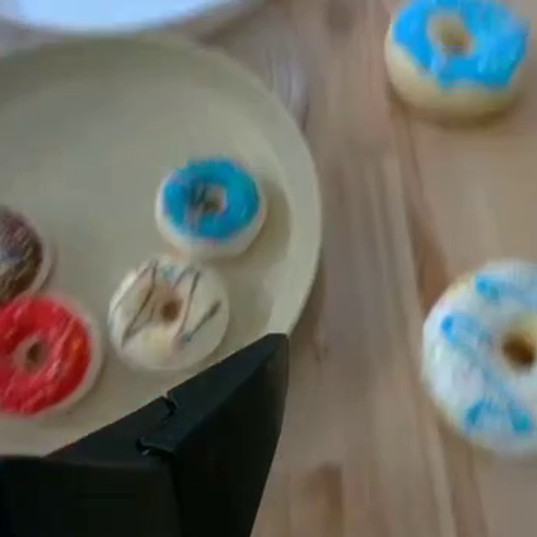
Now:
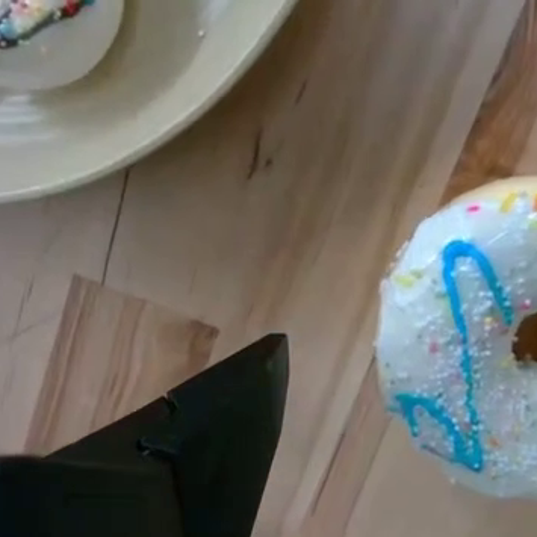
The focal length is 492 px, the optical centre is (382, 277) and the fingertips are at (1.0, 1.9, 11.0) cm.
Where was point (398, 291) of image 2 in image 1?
[431, 359]
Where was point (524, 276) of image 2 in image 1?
[483, 319]
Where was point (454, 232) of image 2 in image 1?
[440, 315]
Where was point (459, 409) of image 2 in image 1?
[498, 399]
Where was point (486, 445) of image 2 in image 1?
[525, 411]
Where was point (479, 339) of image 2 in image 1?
[483, 360]
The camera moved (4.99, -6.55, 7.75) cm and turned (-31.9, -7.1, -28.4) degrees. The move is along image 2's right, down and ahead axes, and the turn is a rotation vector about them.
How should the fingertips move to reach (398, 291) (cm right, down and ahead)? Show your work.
Match in image 1: (431, 359)
Lens distortion: small
With the camera's turn undone = (431, 359) rotated by (31.9, 7.1, 28.4) degrees = (520, 116)
Parallax in y = 116 - 291 = -175 px
Pixels from centre = 116 - 277 = -161 px
Depth = (focal length × move down - pixels from centre × move ahead) / parallax = (492 × (-6.55) - (-161) × 7.75) / (-175) = (-3222.6 - (-1247.75)) / (-175) = -1974.85 / (-175) = 11.3 cm
Right of the camera = (x - centre x) × depth / focal length = (398 - 382) × 11.3 / 492 = 0.4 cm
Down from the camera = (y - centre y) × depth / focal length = (291 - 277) × 11.3 / 492 = 0.3 cm
Offset = (right, down, depth) - fingertips = (0.4, 0.3, 11.3) - (1.0, 1.9, 11.0) = (-0.6, -1.6, 0.3) cm
Would closing now pinch that exact spot? maybe
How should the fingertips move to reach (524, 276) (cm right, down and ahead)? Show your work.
Match in image 1: (483, 319)
Lens distortion: small
With the camera's turn undone = (483, 319) rotated by (31.9, 7.1, 28.4) degrees = (595, 104)
Parallax in y = 104 - 276 = -172 px
Pixels from centre = 104 - 277 = -173 px
Depth = (focal length × move down - pixels from centre × move ahead) / parallax = (492 × (-6.55) - (-173) × 7.75) / (-172) = (-3222.6 - (-1340.75)) / (-172) = -1881.85 / (-172) = 10.9 cm
Right of the camera = (x - centre x) × depth / focal length = (524 - 382) × 10.9 / 492 = 3.1 cm
Down from the camera = (y - centre y) × depth / focal length = (276 - 277) × 10.9 / 492 = 0.0 cm
Offset = (right, down, depth) - fingertips = (3.1, 0.0, 10.9) - (1.0, 1.9, 11.0) = (2.1, -1.9, -0.1) cm
Would closing now pinch that exact spot? no
